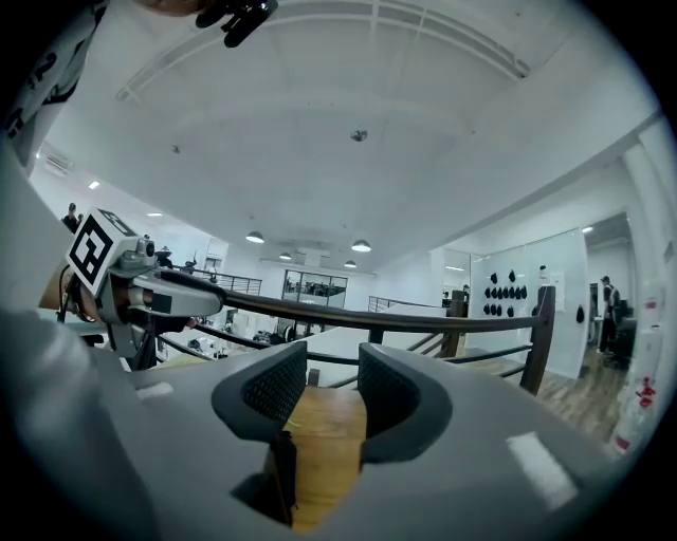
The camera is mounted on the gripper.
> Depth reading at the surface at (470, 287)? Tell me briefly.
Estimated at 3.5 m.
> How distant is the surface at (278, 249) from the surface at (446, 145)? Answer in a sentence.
I get 6.0 m.
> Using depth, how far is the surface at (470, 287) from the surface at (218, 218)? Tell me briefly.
roughly 7.6 m
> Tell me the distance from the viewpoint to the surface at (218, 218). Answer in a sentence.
The depth is 4.3 m.
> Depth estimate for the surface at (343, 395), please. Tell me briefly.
Maybe 0.5 m.
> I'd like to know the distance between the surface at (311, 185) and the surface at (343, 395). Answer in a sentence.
They're about 3.7 m apart.
